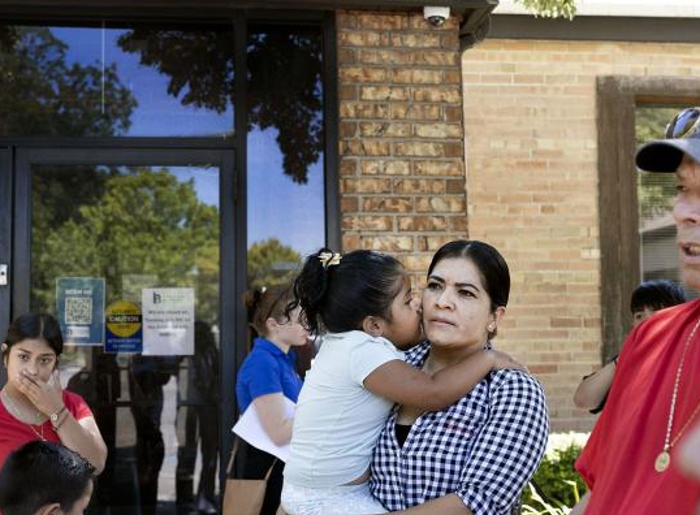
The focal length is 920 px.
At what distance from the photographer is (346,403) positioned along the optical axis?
2873 millimetres

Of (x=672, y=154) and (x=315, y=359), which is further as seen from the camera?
(x=315, y=359)

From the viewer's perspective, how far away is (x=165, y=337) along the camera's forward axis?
507 cm

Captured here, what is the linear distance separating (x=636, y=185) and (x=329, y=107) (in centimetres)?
370

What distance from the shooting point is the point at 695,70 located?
7.91 m

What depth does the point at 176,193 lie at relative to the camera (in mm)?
5127

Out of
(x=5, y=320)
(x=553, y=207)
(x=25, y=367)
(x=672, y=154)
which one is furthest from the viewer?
(x=553, y=207)

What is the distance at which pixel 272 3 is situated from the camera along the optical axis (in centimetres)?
494

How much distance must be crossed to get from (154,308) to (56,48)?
158cm

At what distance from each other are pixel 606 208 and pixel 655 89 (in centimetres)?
109

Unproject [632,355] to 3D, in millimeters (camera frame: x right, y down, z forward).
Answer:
(650, 226, 2154)

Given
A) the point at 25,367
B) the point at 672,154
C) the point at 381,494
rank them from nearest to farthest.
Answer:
the point at 672,154
the point at 381,494
the point at 25,367

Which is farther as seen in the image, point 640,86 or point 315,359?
point 640,86

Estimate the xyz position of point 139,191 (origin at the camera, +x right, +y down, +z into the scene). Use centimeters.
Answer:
(-119, -37, 513)

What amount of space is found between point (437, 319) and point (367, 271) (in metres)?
0.49

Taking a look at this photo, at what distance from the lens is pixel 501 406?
2559 mm

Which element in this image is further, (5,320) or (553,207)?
(553,207)

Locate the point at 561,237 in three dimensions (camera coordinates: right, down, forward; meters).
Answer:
(1.73, -0.17, 7.66)

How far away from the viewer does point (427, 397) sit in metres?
2.65

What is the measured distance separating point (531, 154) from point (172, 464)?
13.6 ft

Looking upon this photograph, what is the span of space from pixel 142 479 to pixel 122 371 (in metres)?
0.61

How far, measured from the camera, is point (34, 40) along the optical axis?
16.9ft

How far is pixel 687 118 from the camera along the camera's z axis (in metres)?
2.11
